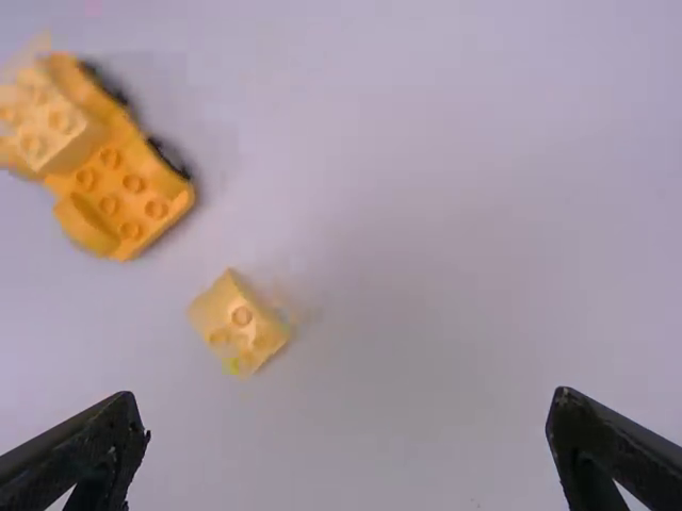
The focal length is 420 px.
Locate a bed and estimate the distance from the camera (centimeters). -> I don't see any bed in this image.
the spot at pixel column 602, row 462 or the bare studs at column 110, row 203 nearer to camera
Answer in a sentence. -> Looking at the spot at pixel column 602, row 462 and the bare studs at column 110, row 203, the camera sits closer to the spot at pixel column 602, row 462.
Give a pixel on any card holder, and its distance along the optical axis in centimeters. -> The camera can't see the card holder from here.
